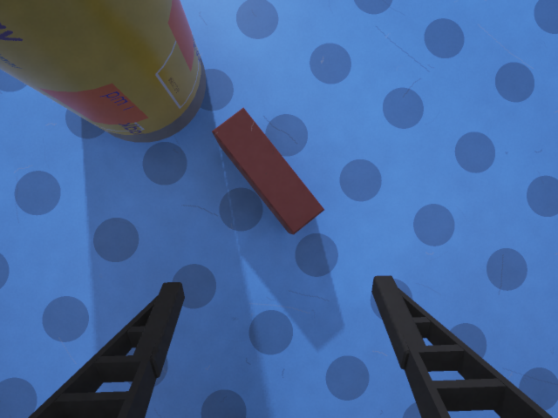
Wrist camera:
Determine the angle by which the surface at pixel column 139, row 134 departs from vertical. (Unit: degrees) 0
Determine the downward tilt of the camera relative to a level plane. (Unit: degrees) 86
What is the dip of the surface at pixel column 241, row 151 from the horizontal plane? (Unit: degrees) 0
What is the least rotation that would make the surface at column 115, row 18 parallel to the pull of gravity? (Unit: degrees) 0
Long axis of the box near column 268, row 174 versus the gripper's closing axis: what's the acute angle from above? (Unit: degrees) 53
